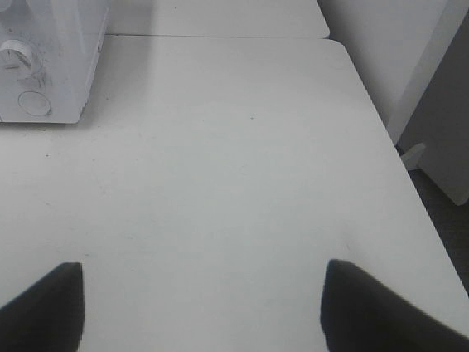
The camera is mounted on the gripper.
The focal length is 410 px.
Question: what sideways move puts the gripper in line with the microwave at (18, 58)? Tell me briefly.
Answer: 0.181 meters to the left or so.

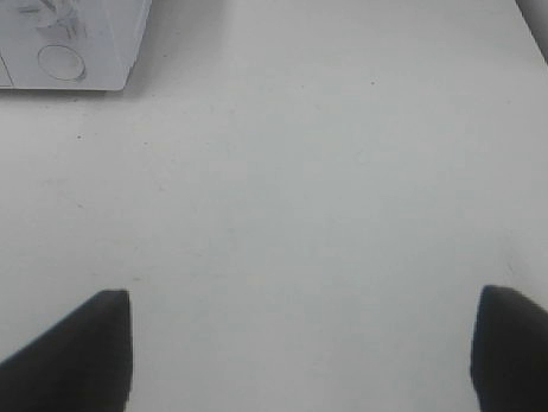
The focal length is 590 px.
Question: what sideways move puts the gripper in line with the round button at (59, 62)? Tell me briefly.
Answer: 0.191 meters to the left or so.

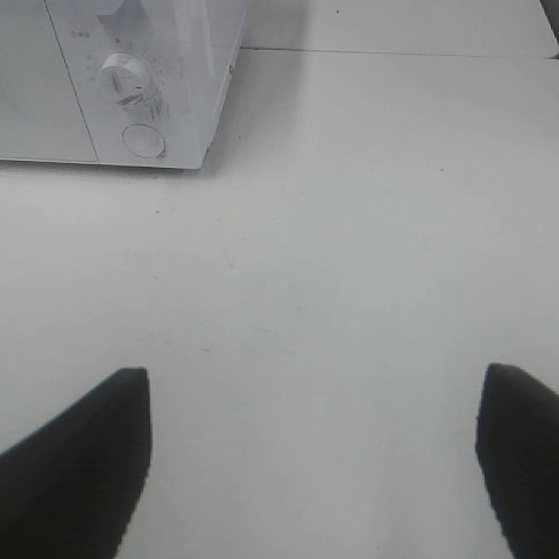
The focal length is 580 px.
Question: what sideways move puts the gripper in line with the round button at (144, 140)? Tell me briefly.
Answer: 0.137 meters to the left or so.

